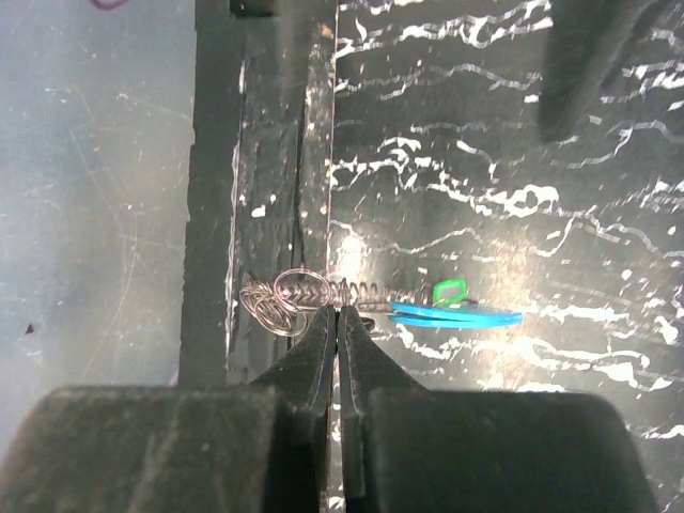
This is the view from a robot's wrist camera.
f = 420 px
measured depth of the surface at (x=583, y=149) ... 35.4 centimeters
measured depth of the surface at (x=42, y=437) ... 3.1 centimeters
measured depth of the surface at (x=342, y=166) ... 40.2 centimeters
